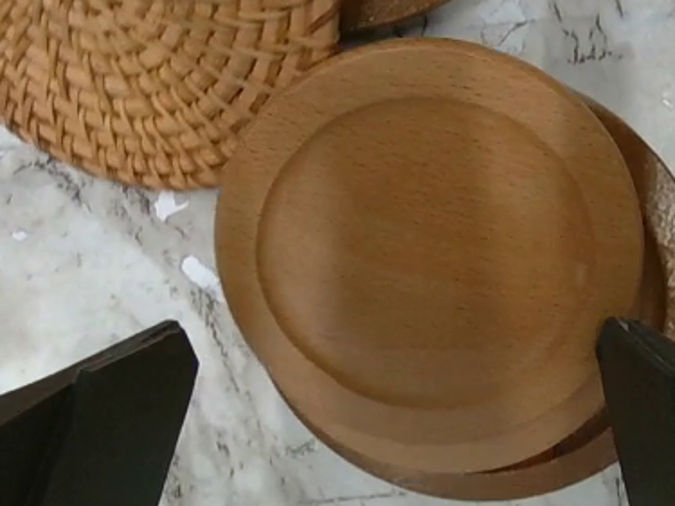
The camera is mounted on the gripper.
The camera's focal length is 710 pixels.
1. Who's closer to the camera, the spot at (335, 22) or the spot at (179, 470)?
A) the spot at (179, 470)
B) the spot at (335, 22)
B
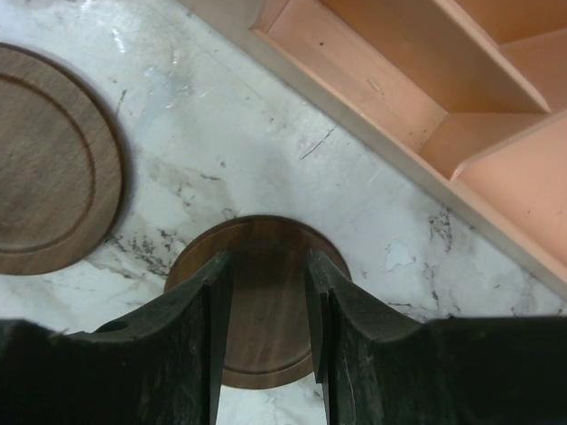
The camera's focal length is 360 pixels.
2. Who's closer to the camera, the spot at (493, 36) or the spot at (112, 272)?
A) the spot at (112, 272)
B) the spot at (493, 36)
B
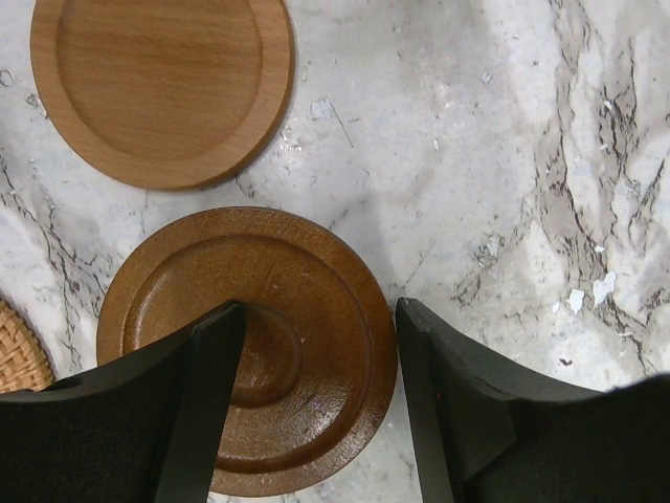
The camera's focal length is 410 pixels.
3. Who's closer to the camera, the spot at (385, 130) or the spot at (433, 415)?
A) the spot at (433, 415)
B) the spot at (385, 130)
A
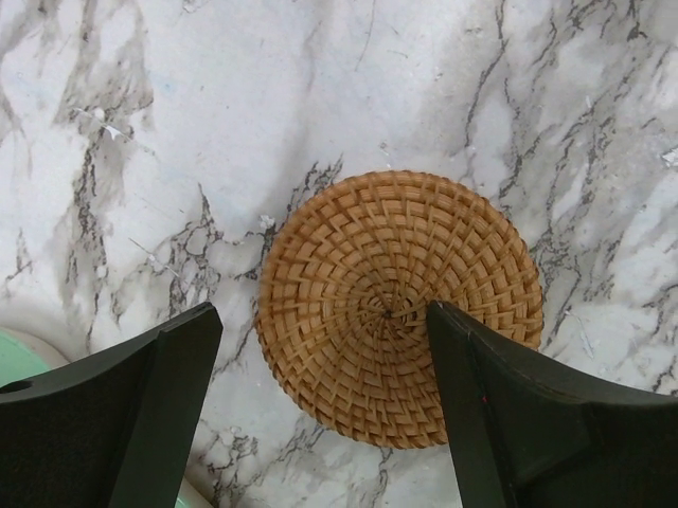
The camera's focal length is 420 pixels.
4. Who's closer to the camera, the spot at (337, 126) or the spot at (114, 283)?
A) the spot at (114, 283)
B) the spot at (337, 126)
B
